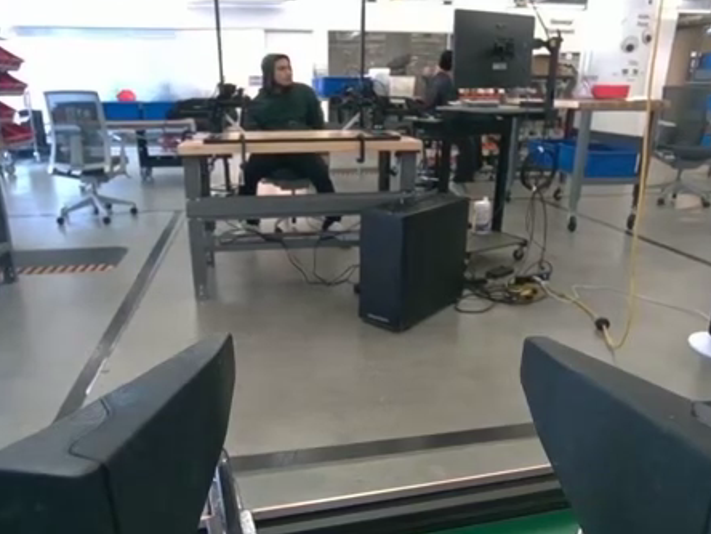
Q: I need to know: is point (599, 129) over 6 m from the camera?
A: No.
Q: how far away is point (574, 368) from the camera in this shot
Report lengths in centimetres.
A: 9.0
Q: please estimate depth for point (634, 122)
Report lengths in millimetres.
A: 3939
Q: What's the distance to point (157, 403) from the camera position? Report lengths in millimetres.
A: 72
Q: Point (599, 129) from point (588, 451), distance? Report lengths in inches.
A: 174.7
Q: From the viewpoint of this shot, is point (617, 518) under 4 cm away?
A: No.
